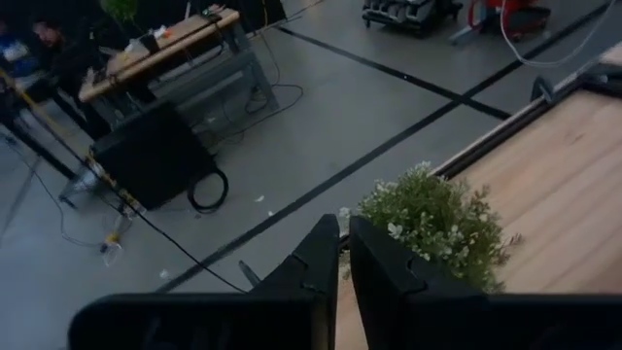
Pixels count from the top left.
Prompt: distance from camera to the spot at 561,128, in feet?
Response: 1.9 feet

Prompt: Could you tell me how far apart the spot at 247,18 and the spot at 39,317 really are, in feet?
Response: 12.5 feet

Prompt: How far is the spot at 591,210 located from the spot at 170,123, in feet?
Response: 7.4 feet

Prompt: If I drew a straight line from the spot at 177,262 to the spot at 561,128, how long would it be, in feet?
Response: 6.3 feet

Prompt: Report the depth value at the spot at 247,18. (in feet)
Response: 13.6 feet

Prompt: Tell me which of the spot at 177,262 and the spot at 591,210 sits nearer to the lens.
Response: the spot at 591,210

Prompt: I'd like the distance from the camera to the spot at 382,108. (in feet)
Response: 7.7 feet

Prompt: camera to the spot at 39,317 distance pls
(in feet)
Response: 6.4 feet

